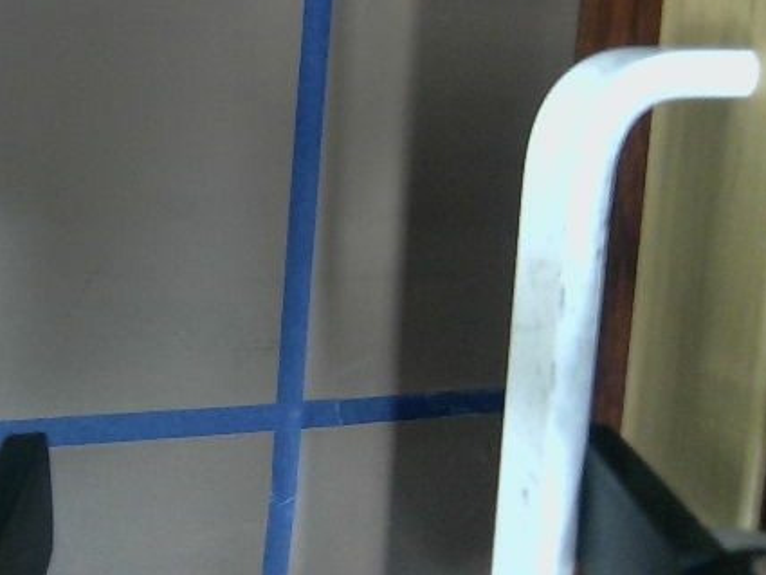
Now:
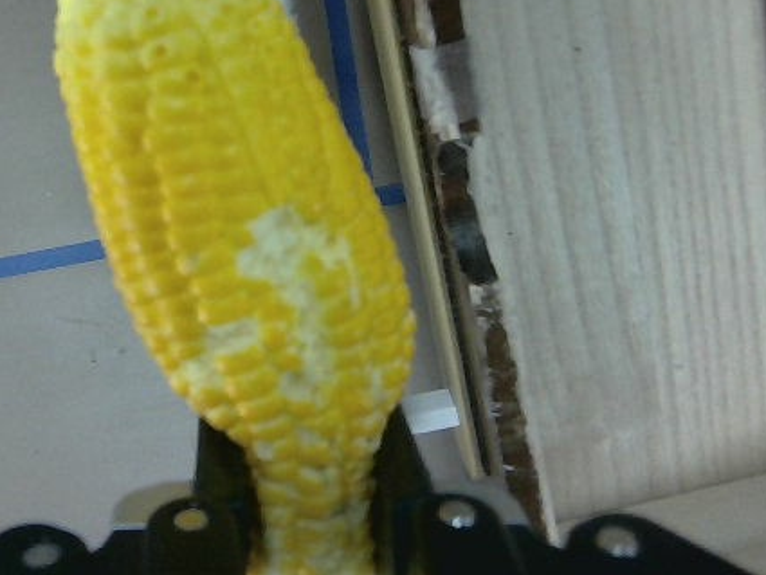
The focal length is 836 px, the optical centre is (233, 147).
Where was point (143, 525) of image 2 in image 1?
on the gripper
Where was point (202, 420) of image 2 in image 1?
moved
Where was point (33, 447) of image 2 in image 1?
out of view
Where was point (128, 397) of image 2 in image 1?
out of view
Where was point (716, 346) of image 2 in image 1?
out of view
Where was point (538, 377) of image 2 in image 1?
out of view
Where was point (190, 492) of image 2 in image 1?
on the gripper
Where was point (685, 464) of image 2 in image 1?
out of view
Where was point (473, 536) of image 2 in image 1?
on the gripper
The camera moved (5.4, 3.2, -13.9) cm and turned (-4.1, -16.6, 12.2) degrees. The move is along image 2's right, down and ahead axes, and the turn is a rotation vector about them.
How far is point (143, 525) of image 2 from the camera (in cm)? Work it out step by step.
Match in image 1: it moves with the camera, so can't triangulate
Estimated depth ≈ 11.0 cm
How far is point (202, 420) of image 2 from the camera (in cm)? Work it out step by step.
Match in image 1: it moved, so can't triangulate
Estimated depth ≈ 13.1 cm
